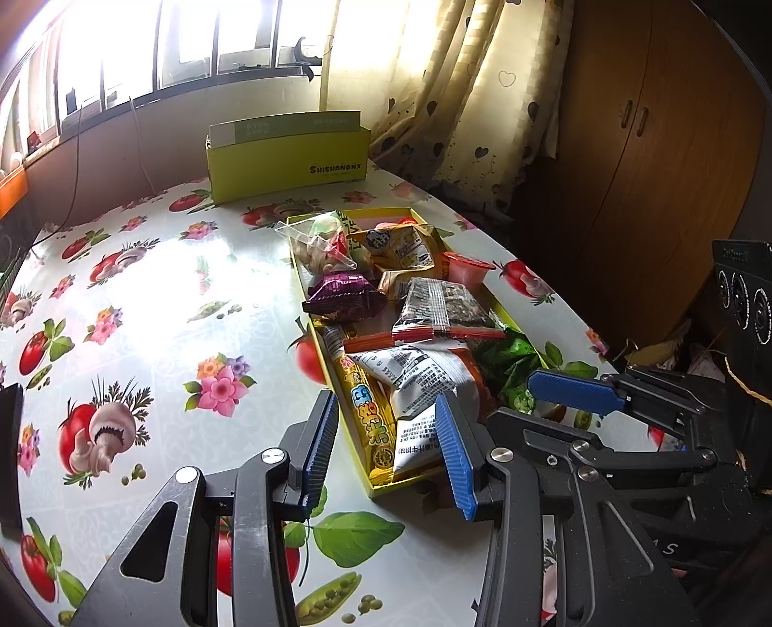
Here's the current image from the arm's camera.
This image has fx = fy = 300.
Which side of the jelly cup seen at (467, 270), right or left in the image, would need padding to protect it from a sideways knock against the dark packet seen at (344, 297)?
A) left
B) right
A
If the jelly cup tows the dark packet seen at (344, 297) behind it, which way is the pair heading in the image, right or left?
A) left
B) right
B
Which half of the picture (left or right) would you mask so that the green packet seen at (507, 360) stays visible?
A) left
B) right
A
